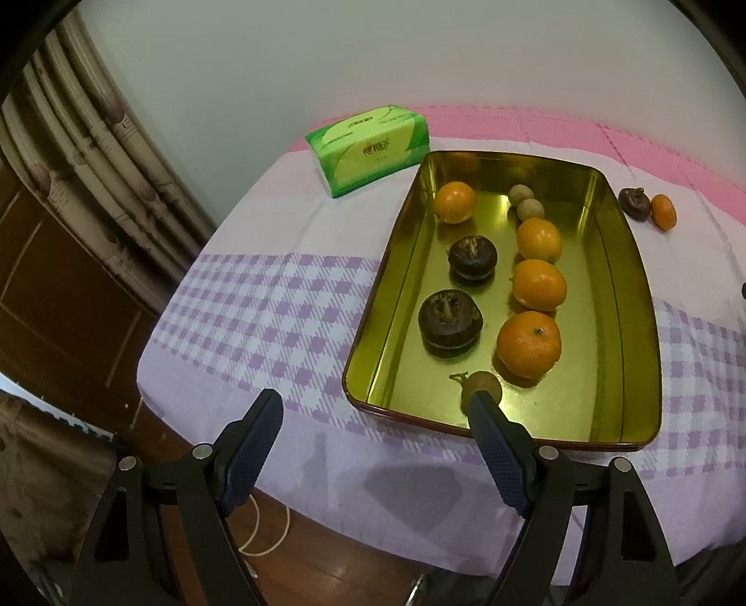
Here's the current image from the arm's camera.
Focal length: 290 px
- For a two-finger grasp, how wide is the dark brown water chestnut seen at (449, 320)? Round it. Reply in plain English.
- To grasp the dark brown water chestnut seen at (449, 320), the gripper must open about 4 cm.
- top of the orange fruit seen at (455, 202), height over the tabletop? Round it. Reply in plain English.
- Measured up from the tabletop, the highest point of the orange fruit seen at (455, 202) is at 3 cm.
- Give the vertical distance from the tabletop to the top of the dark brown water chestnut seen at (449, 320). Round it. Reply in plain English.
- The top of the dark brown water chestnut seen at (449, 320) is 3 cm above the tabletop.
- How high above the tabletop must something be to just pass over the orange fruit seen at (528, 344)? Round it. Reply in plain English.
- Measured up from the tabletop, the highest point of the orange fruit seen at (528, 344) is at 3 cm.
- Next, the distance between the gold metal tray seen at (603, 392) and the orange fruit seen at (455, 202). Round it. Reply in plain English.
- The segment joining the gold metal tray seen at (603, 392) and the orange fruit seen at (455, 202) has a length of 18 cm.
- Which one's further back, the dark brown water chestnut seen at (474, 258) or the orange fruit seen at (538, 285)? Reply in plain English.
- In this photo, of the dark brown water chestnut seen at (474, 258) and the orange fruit seen at (538, 285), the more distant one is the dark brown water chestnut.
